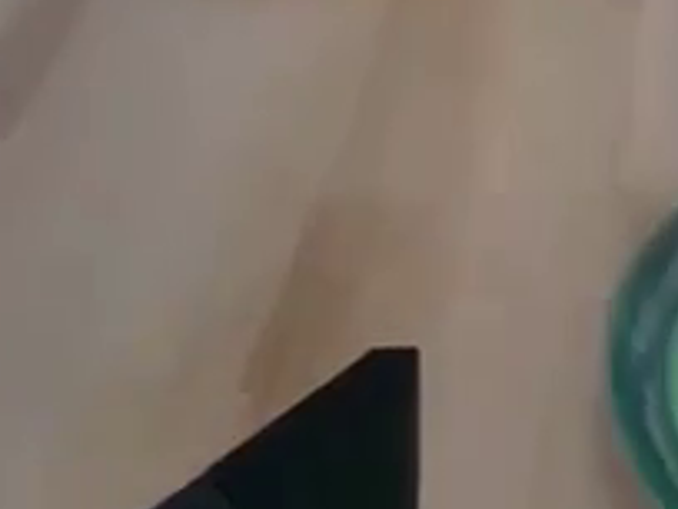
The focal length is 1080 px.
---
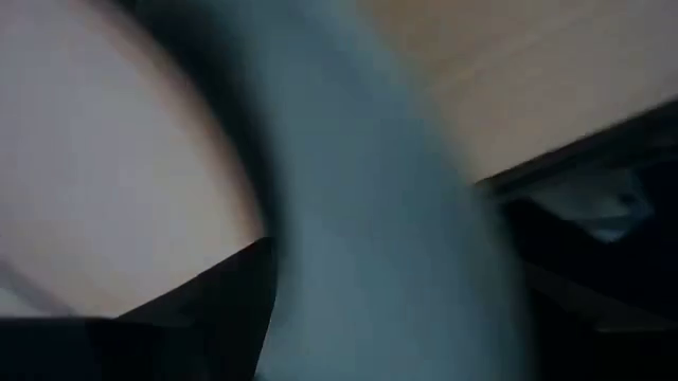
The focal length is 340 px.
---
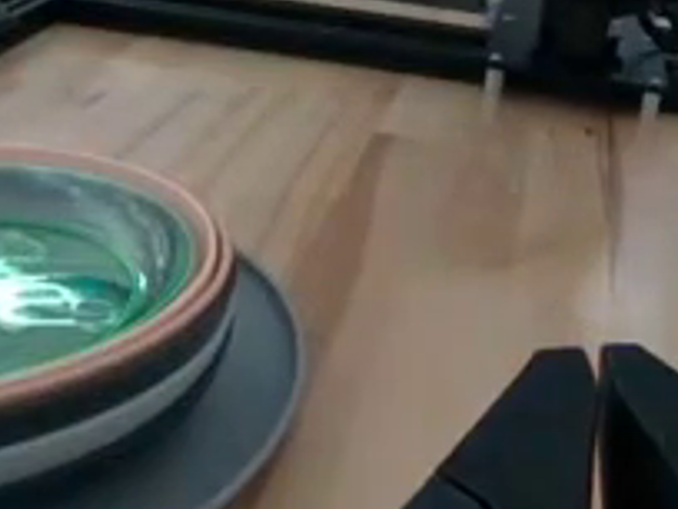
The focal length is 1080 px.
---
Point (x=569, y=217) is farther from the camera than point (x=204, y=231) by 17 centimeters.
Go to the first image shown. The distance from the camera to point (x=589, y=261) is 32 centimeters.
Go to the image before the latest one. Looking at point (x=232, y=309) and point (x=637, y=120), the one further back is point (x=637, y=120).
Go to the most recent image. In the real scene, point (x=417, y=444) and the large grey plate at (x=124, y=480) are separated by 10 centimeters, point to point.
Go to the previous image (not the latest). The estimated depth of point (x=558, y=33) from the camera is 15 centimeters.
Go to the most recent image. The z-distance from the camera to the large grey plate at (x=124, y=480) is 35 centimeters.
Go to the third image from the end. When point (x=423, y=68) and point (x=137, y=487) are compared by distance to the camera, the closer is point (x=137, y=487).
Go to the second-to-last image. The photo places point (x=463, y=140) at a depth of 18 centimeters.
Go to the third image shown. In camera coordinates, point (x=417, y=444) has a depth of 40 centimeters.
